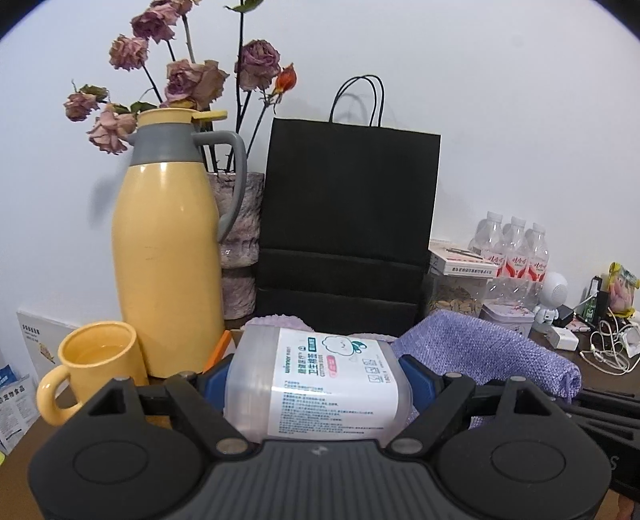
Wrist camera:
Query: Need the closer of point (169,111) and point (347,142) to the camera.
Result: point (169,111)
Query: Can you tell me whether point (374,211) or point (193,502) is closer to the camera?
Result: point (193,502)
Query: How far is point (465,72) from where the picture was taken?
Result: 41.0 centimeters
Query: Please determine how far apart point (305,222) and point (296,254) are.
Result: 4.9 centimeters
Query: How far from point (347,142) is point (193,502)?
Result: 43.0 centimeters
